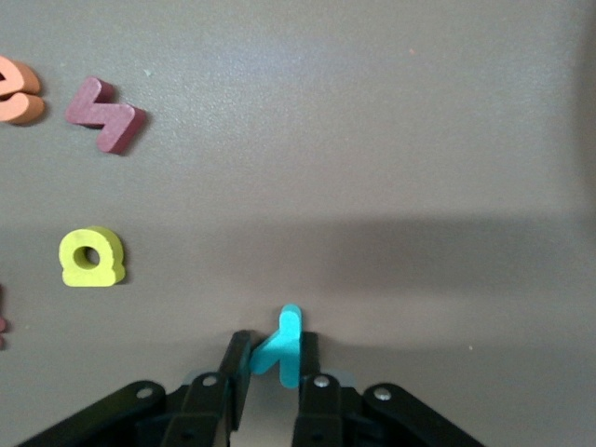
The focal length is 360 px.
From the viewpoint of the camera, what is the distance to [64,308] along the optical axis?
0.538ft

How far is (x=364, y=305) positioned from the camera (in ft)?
0.500

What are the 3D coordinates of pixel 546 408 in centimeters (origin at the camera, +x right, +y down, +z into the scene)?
(10.5, 7.8, 15.2)

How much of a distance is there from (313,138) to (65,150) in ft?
0.348

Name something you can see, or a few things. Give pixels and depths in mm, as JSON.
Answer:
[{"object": "yellow letter", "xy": [91, 257], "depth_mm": 159}]

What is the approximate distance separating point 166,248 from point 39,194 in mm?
61

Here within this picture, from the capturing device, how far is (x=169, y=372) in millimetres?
164

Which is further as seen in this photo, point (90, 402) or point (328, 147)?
point (90, 402)

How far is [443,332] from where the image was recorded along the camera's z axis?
15.1 cm

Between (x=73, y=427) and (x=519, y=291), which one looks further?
(x=519, y=291)

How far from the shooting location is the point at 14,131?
0.502ft

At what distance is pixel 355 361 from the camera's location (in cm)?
15.6

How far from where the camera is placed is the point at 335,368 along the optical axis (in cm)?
15.8

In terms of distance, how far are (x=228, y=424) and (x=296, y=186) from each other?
89 mm

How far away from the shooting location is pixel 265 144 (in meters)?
0.146

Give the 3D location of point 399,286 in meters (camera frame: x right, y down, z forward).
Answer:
(0.041, 0.026, 0.150)

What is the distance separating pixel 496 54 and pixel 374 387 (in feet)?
0.418

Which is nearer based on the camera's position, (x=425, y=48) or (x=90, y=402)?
(x=425, y=48)
